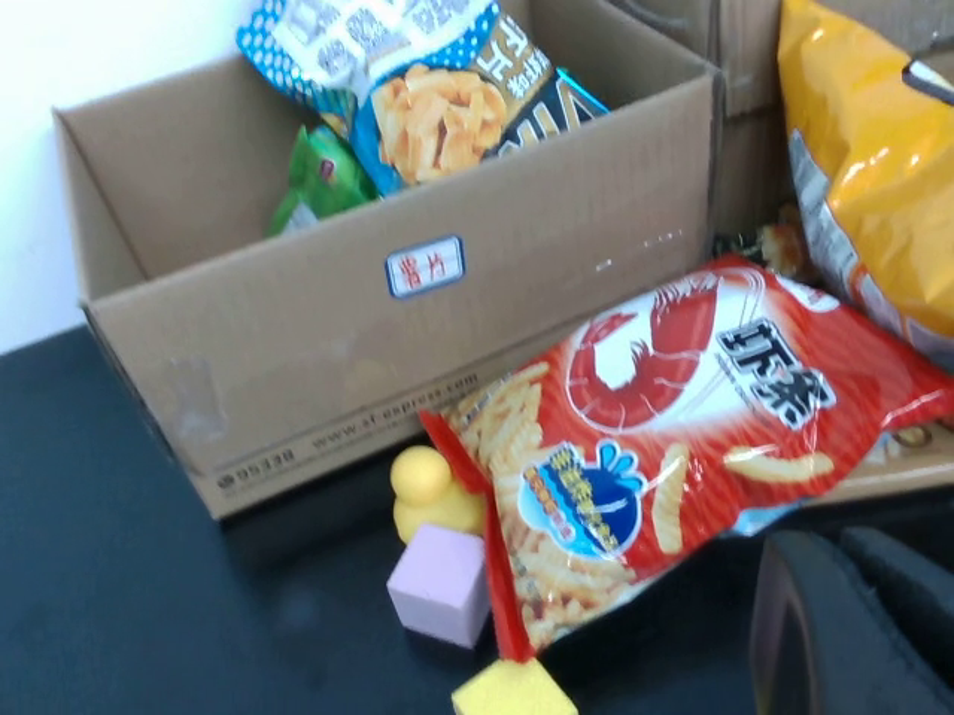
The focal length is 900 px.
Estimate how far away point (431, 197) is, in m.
0.41
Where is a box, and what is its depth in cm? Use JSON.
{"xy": [300, 374], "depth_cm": 43.6}
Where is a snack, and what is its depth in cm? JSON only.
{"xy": [425, 90], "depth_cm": 49.6}
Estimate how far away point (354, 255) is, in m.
0.41
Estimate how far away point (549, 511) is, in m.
0.37
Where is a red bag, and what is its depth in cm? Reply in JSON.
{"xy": [671, 449], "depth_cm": 36.8}
